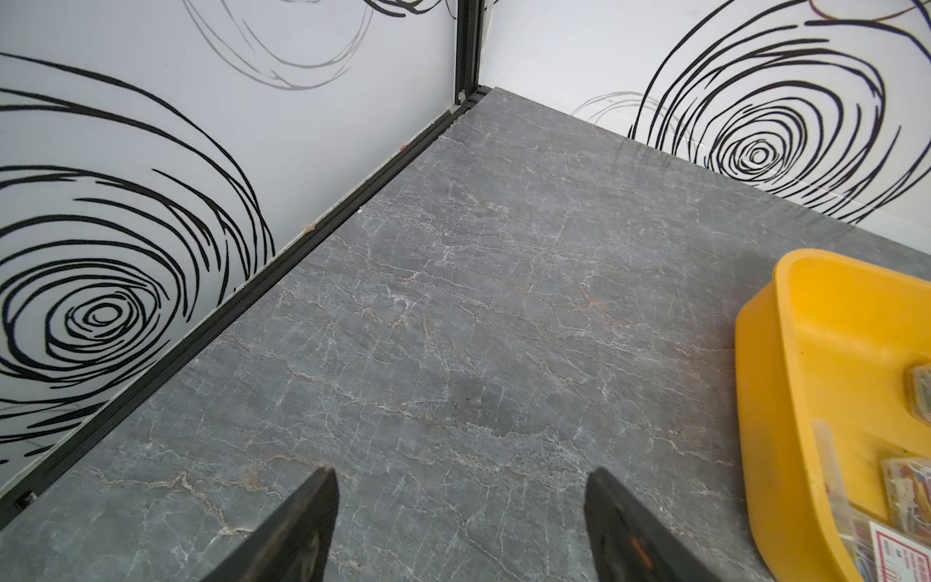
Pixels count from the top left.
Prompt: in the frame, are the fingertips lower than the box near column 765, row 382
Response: Yes.

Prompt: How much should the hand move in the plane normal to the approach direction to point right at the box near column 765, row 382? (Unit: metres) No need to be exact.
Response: Right 0.21 metres, down 0.06 metres.

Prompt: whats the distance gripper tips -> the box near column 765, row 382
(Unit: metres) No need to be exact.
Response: 0.25 metres.

